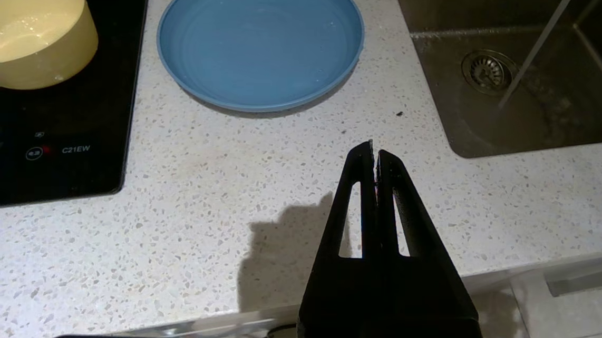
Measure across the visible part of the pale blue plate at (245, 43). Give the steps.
Physical size ≈ 19.8 cm
Edges: (157, 43), (362, 43)
Size in the image = 362 - 157 = 205 px
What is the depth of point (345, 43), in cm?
36.5
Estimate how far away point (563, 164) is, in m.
0.32
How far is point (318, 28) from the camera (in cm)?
37.8
